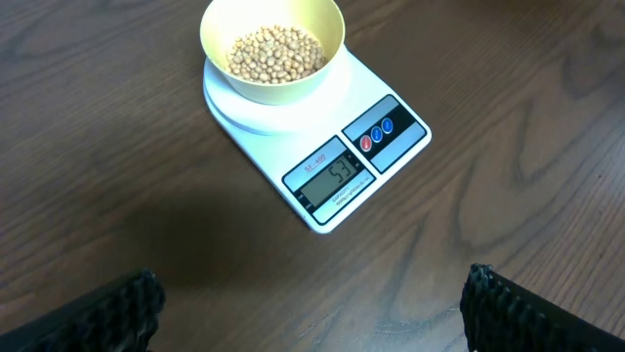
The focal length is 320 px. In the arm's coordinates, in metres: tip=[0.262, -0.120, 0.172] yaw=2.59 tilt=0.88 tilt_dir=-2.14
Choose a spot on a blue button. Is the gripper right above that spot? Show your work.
Blue button: pixel (387, 123)
Going straight down, the gripper lands at: (307, 308)
Gap right in the picture ≈ 0.072 m
Gap up in the picture ≈ 0.162 m
Picture right, in the arm's axes = (cos(yaw), sin(yaw)) = (cos(2.59), sin(2.59)) = (-0.852, 0.524)
Picture up, in the arm's axes = (-sin(yaw), cos(yaw)) = (-0.524, -0.852)
Move = gap right × picture right + gap up × picture up = 0.072 × (-0.852, 0.524) + 0.162 × (-0.524, -0.852) = (-0.146, -0.100) m
New position = tip + move = (0.262, -0.120) + (-0.146, -0.100) = (0.116, -0.220) m
Length of the move = √((-0.146)² + (-0.100)²) = 0.177 m
Lined up (within 0.02 m)? 0.177 ≥ 0.02, so no
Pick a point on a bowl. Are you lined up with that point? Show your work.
Bowl: pixel (235, 18)
Going straight down, the gripper lands at: (307, 308)
Gap right in the picture ≈ -0.070 m
Gap up in the picture ≈ 0.239 m
Picture right, in the arm's axes = (cos(yaw), sin(yaw)) = (cos(2.59), sin(2.59)) = (-0.852, 0.524)
Picture up, in the arm's axes = (-sin(yaw), cos(yaw)) = (-0.524, -0.852)
Move = gap right × picture right + gap up × picture up = -0.070 × (-0.852, 0.524) + 0.239 × (-0.524, -0.852) = (-0.066, -0.240) m
New position = tip + move = (0.262, -0.120) + (-0.066, -0.240) = (0.196, -0.360) m
Length of the move = √((-0.066)² + (-0.240)²) = 0.249 m
Lined up (within 0.02 m)? 0.249 ≥ 0.02, so no
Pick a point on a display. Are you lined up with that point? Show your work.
Display: pixel (339, 172)
Going straight down, the gripper lands at: (307, 308)
Gap right in the picture ≈ 0.026 m
Gap up in the picture ≈ 0.111 m
Picture right, in the arm's axes = (cos(yaw), sin(yaw)) = (cos(2.59), sin(2.59)) = (-0.852, 0.524)
Picture up, in the arm's axes = (-sin(yaw), cos(yaw)) = (-0.524, -0.852)
Move = gap right × picture right + gap up × picture up = 0.026 × (-0.852, 0.524) + 0.111 × (-0.524, -0.852) = (-0.080, -0.081) m
New position = tip + move = (0.262, -0.120) + (-0.080, -0.081) = (0.182, -0.201) m
Length of the move = √((-0.080)² + (-0.081)²) = 0.114 m
Lined up (within 0.02 m)? 0.114 ≥ 0.02, so no
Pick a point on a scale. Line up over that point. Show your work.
Scale: pixel (330, 143)
Going straight down, the gripper lands at: (307, 308)
Gap right in the picture ≈ 0.018 m
Gap up in the picture ≈ 0.138 m
Picture right, in the arm's axes = (cos(yaw), sin(yaw)) = (cos(2.59), sin(2.59)) = (-0.852, 0.524)
Picture up, in the arm's axes = (-sin(yaw), cos(yaw)) = (-0.524, -0.852)
Move = gap right × picture right + gap up × picture up = 0.018 × (-0.852, 0.524) + 0.138 × (-0.524, -0.852) = (-0.088, -0.108) m
New position = tip + move = (0.262, -0.120) + (-0.088, -0.108) = (0.174, -0.228) m
Length of the move = √((-0.088)² + (-0.108)²) = 0.139 m
Lined up to begin with (within 0.02 m)? 0.139 ≥ 0.02, so no
